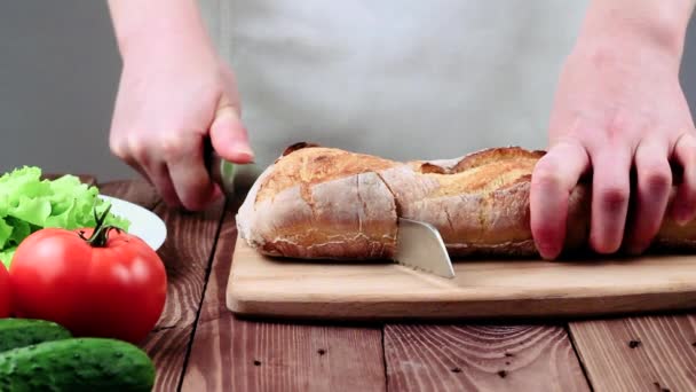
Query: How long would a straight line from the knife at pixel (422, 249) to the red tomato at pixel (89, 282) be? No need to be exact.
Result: roughly 23 cm
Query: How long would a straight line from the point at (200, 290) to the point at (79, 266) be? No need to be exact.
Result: roughly 15 cm
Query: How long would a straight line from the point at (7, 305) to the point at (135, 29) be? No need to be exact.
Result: roughly 36 cm
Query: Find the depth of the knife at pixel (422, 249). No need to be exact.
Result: roughly 102 cm
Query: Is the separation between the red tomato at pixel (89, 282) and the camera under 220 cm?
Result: yes
